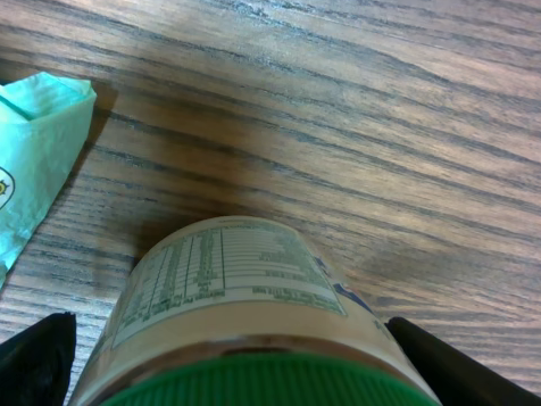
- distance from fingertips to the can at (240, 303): 3.7 cm
